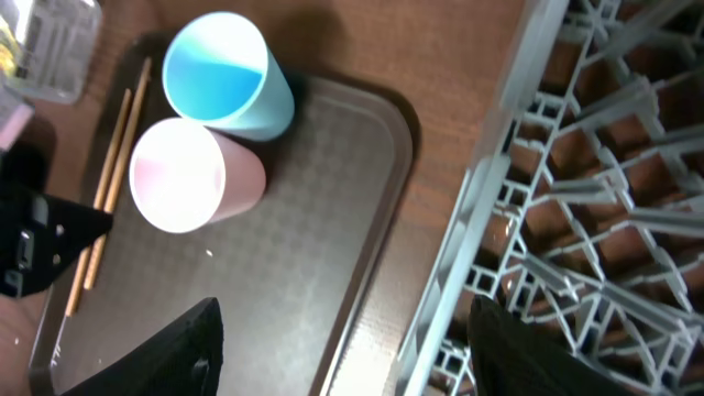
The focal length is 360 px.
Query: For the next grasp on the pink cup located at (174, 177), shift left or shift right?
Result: Left
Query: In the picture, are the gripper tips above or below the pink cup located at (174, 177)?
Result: Below
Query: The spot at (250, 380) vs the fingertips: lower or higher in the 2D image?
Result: Lower
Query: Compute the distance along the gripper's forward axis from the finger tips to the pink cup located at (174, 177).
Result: Approximately 16.4 cm
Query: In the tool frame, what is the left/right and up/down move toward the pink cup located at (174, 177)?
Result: 12.6 cm to the left and 2.2 cm down
